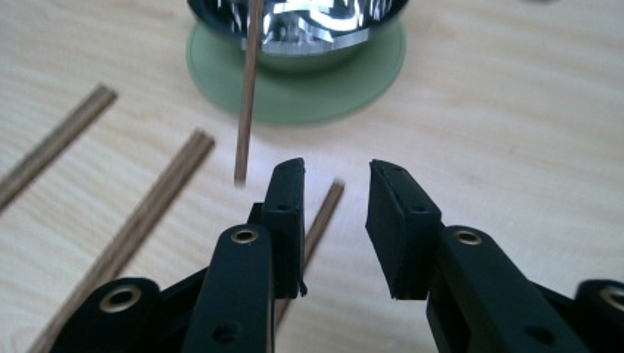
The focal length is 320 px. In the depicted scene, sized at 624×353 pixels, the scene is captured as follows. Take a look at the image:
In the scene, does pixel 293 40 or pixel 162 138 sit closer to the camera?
pixel 162 138

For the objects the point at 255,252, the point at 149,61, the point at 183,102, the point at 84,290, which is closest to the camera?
the point at 255,252

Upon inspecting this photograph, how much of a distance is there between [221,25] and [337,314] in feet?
0.532

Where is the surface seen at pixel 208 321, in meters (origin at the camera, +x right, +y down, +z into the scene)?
(-0.016, 0.022, 0.049)

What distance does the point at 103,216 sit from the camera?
0.584ft

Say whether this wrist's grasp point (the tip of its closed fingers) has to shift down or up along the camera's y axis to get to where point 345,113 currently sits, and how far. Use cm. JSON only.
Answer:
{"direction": "up", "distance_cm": 4.6}

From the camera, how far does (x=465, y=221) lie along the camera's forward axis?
6.66 inches

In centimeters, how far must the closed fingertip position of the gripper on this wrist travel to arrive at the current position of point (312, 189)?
6.9

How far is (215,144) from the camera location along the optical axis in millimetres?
198

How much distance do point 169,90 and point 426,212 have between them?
0.205 m

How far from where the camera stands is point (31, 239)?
0.174m

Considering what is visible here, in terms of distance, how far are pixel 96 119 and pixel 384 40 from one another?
0.673 ft

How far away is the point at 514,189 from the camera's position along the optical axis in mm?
177

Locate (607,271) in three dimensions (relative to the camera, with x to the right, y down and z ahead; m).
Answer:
(0.144, 0.046, 0.155)

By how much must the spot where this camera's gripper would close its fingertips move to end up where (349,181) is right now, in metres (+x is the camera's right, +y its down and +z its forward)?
(0.013, -0.003, 0.070)

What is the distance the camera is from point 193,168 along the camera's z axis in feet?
0.617

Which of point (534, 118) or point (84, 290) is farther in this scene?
point (534, 118)

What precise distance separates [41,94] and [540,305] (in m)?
0.296

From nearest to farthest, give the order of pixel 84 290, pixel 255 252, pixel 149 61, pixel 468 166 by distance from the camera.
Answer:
1. pixel 255 252
2. pixel 84 290
3. pixel 468 166
4. pixel 149 61

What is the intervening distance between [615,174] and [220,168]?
22.6 centimetres

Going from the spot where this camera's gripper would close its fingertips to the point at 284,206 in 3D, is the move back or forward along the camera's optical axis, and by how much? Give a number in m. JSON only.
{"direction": "back", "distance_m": 0.037}

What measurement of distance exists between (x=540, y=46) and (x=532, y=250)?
6.20 inches

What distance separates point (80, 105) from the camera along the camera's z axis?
0.211 metres

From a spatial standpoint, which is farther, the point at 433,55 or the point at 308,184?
the point at 433,55

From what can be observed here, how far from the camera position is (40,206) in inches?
7.19

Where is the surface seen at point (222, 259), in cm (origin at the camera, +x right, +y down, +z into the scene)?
(-1.7, 1.6, 6.3)

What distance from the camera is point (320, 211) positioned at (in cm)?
17.4
